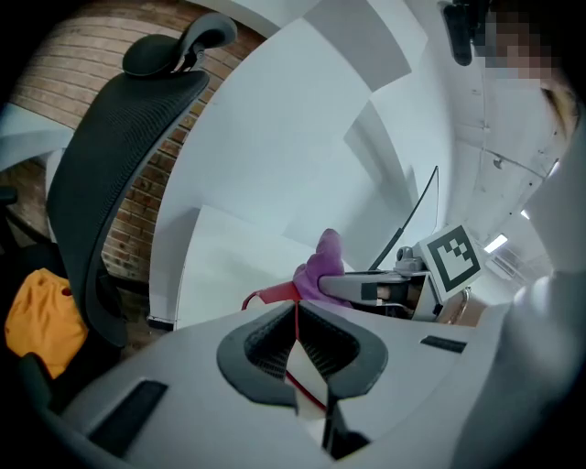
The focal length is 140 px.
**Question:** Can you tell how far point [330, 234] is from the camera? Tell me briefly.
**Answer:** About 7.9 in from the camera.

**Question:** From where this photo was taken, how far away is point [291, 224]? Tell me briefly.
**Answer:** 29.3 in, roughly.

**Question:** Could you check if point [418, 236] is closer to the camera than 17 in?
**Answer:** No

